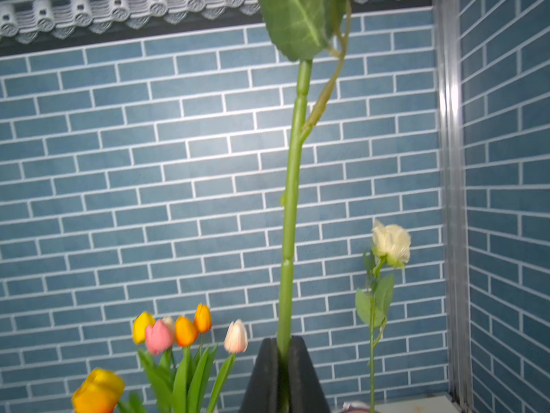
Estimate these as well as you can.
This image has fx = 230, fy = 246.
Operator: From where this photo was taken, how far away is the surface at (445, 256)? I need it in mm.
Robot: ~545 millimeters
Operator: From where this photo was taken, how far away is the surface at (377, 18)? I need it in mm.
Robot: ~512 millimeters
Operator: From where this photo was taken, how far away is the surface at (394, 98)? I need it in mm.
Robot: ~525 millimeters
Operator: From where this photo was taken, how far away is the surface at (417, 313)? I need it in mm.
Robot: ~552 millimeters
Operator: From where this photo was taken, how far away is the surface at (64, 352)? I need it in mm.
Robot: ~562 millimeters
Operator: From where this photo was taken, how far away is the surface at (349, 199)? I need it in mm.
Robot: ~532 millimeters
